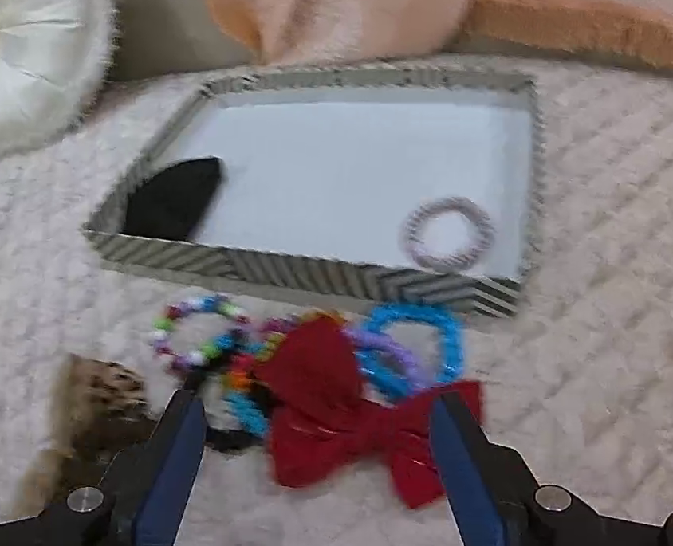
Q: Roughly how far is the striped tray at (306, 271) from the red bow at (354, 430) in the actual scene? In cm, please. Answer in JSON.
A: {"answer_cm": 10.6}
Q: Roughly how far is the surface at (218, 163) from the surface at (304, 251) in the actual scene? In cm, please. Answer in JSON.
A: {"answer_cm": 12.5}
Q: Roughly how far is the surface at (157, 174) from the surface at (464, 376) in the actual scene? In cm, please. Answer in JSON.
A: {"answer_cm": 27.2}
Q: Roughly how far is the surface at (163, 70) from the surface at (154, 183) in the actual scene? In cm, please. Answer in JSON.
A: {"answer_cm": 41.3}
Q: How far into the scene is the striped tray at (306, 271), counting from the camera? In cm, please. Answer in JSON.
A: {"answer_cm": 28.9}
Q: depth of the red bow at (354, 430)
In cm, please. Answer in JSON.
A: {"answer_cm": 21.6}
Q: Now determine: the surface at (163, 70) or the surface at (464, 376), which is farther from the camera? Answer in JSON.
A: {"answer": "surface at (163, 70)"}
